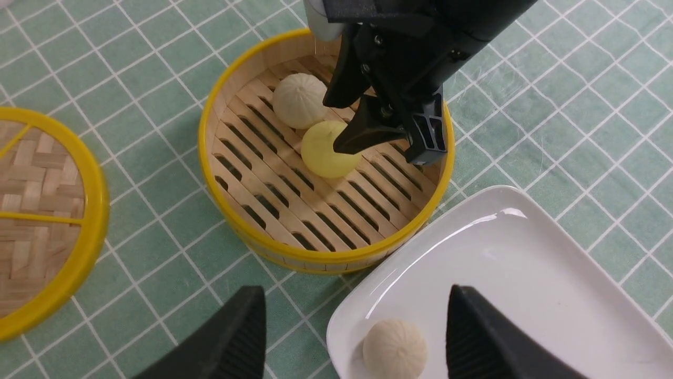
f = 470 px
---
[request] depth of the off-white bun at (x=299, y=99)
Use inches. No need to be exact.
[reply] It's roughly 16 inches from the lens.
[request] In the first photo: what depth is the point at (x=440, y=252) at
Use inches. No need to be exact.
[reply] Somewhere near 17 inches.
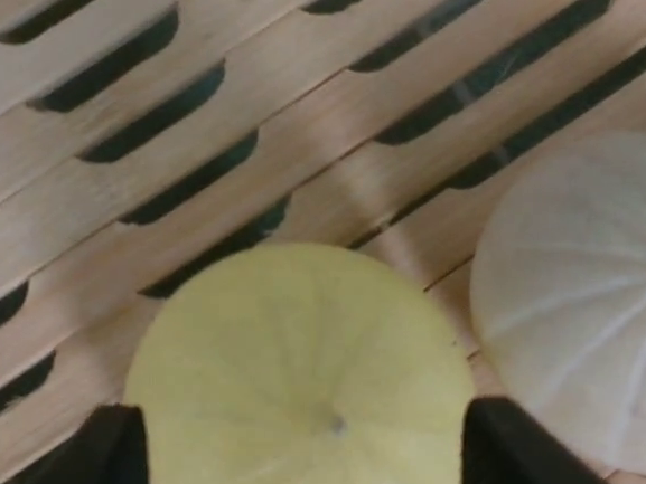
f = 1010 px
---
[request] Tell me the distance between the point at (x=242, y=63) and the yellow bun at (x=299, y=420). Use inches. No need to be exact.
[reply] 3 inches
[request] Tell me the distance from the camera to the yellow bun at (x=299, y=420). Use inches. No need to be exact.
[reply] 5 inches, roughly.
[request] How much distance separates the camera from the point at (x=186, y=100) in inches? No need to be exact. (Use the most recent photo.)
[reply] About 7 inches from the camera.
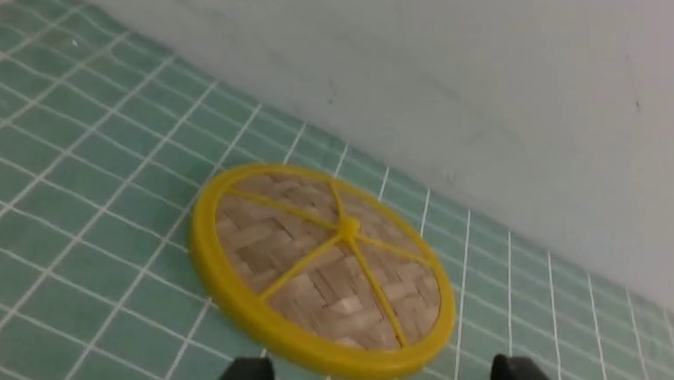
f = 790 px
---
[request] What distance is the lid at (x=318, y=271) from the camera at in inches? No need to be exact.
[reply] The camera is 22 inches from the lid at (x=318, y=271).
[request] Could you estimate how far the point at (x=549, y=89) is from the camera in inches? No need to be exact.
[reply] 30 inches.
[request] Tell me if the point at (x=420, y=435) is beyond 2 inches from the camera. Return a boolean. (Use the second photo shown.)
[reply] true
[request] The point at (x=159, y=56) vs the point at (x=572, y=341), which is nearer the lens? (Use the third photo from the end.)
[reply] The nearer one is the point at (x=572, y=341).
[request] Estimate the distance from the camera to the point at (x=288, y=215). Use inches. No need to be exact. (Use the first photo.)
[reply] 16 inches.
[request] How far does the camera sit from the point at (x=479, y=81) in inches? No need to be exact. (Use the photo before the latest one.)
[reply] Roughly 7 inches.
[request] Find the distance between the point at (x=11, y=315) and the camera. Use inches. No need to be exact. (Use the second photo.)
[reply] 7 inches, roughly.
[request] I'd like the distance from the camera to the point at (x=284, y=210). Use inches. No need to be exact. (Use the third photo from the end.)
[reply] About 16 inches.
